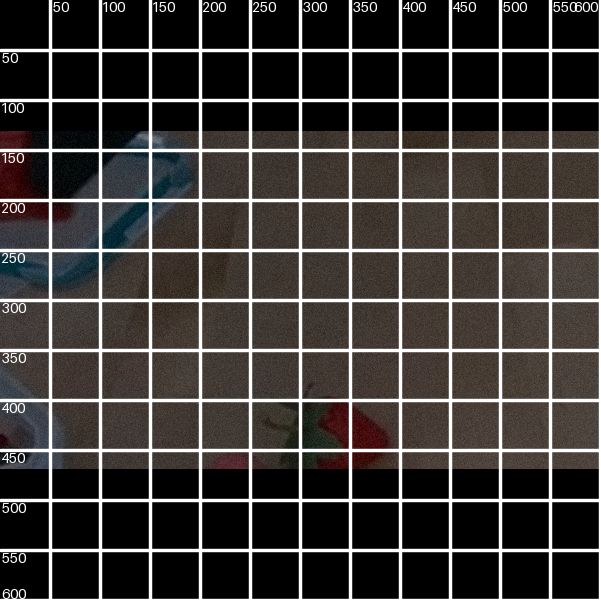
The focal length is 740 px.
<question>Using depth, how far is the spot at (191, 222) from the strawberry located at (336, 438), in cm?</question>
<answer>about 21.3 centimetres</answer>
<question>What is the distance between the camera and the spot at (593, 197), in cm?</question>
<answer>about 36.0 centimetres</answer>
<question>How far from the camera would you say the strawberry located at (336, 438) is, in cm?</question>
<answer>about 26.3 centimetres</answer>
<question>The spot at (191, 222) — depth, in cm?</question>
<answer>about 44.1 centimetres</answer>
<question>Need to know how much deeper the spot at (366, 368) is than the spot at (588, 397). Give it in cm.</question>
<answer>about 4.7 centimetres</answer>
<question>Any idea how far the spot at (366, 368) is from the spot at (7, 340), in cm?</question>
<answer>about 19.4 centimetres</answer>
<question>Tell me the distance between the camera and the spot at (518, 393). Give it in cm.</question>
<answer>about 28.3 centimetres</answer>
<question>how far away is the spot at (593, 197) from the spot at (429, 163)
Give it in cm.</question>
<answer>about 9.9 centimetres</answer>
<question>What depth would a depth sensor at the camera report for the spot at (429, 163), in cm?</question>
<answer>about 42.1 centimetres</answer>
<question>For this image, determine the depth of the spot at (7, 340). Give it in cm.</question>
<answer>about 40.4 centimetres</answer>
